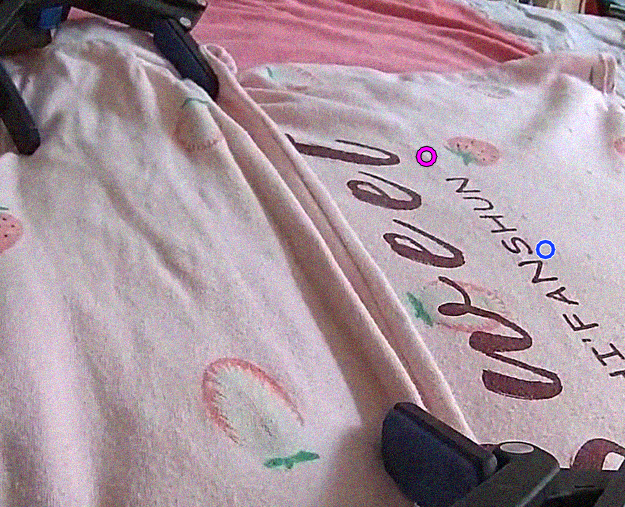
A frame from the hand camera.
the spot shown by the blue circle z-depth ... 25.1 cm
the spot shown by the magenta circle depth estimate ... 30.2 cm
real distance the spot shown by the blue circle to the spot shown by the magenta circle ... 8.1 cm
